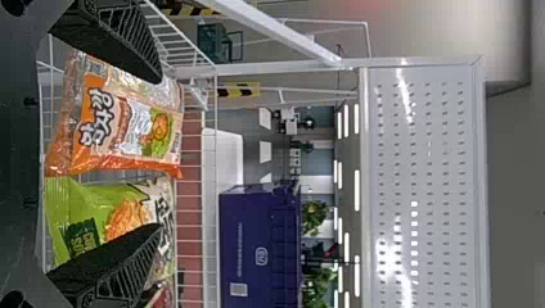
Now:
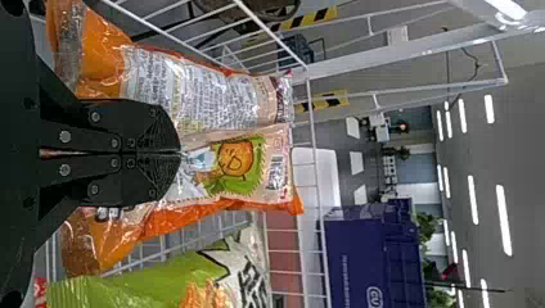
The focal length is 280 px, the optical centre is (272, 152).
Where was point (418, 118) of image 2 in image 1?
[323, 117]
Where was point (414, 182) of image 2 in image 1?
[315, 174]
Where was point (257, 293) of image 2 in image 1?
[167, 219]
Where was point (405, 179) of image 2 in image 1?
[307, 170]
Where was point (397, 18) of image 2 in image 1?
[307, 27]
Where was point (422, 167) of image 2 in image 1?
[322, 161]
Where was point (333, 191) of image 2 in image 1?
[237, 172]
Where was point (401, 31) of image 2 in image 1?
[309, 38]
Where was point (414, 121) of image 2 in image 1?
[320, 119]
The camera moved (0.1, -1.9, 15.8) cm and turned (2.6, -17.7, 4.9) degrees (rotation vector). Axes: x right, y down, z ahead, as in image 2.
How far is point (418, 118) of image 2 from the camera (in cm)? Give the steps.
In image 1: (323, 117)
Lens distortion: small
Corrected for the turn = (323, 117) rotated by (-2.6, 17.7, -4.9) degrees = (417, 118)
Parallax in x = 417 - 418 = -1 px, too small to triangulate
Depth by eye: about 834.0 cm
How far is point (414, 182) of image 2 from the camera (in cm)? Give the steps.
In image 1: (315, 174)
Lens distortion: small
Corrected for the turn = (315, 174) rotated by (-2.6, 17.7, -4.9) degrees = (414, 182)
Parallax in x = 414 - 414 = 0 px, too small to triangulate
Depth by eye: about 857.0 cm
